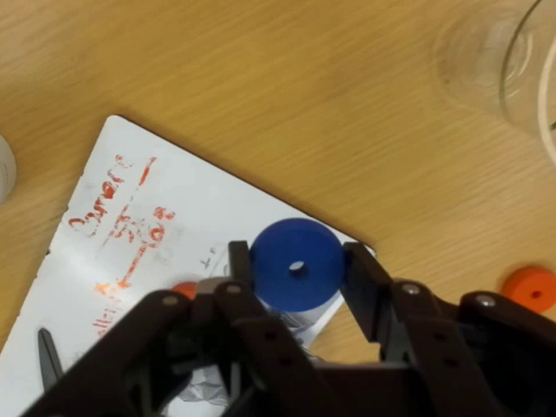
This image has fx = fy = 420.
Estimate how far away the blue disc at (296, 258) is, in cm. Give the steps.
Physical size ~ 3.6 cm
Edge pixels: (291, 218), (304, 310)
Size in pixels = sqrt((304 - 291)**2 + (310 - 218)**2) = 93 px
Distance = focal length * physical size / size in pixels = 420 * 3.6 / 93 = 16.3 cm
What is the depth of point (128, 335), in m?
0.10
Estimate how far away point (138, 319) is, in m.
0.11
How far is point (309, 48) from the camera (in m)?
0.25
